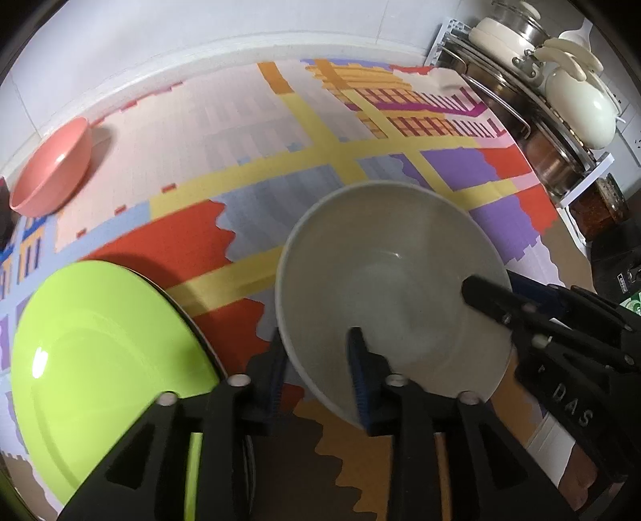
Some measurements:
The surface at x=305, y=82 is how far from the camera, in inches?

10 in.

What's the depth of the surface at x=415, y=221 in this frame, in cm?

14 cm.

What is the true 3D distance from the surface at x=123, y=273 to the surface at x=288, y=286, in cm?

10 cm.

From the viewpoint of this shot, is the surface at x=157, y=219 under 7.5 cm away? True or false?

False.

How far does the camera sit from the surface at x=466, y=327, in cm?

13 cm.

